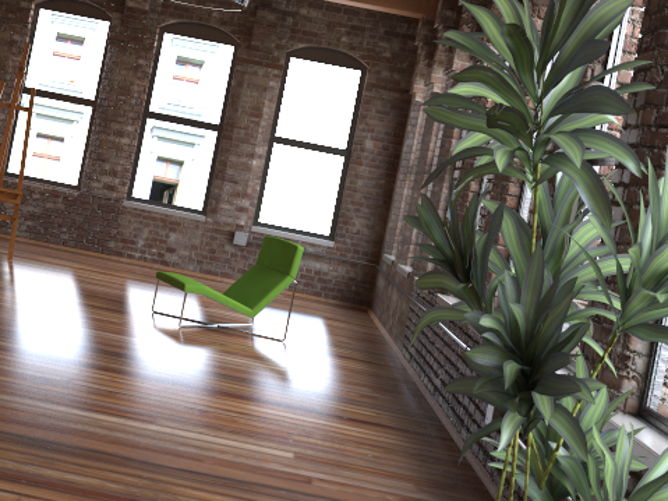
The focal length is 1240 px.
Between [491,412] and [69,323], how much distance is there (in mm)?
3555

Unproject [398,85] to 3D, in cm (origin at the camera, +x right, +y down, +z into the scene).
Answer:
(73, -186, 1397)

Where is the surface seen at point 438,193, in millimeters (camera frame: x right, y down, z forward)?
(889, -493, 10647)

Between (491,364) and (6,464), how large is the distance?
2.38 meters

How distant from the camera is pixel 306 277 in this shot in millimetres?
14095

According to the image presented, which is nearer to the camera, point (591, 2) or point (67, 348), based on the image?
point (591, 2)

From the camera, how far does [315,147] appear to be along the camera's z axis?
557 inches

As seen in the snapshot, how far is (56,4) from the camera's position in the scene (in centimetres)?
1390

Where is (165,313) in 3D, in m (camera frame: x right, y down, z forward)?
(-1.39, 0.51, 10.15)

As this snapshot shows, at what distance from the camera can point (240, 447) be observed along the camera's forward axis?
6.00 meters

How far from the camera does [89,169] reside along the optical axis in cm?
1392

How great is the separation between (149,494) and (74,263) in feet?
26.8

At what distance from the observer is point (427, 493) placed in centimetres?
590

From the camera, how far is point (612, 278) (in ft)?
16.0

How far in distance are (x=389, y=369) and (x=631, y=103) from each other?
5.02m

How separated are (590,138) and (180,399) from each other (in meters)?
4.04

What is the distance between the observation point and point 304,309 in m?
12.9

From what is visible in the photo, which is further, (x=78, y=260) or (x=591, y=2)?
(x=78, y=260)

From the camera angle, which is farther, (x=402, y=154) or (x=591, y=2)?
(x=402, y=154)

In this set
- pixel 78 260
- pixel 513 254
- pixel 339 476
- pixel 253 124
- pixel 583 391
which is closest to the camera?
pixel 583 391

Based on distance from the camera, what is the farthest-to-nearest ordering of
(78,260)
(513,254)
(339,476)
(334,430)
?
1. (78,260)
2. (334,430)
3. (339,476)
4. (513,254)

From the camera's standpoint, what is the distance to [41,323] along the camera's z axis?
8429 mm

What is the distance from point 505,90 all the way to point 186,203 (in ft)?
36.4
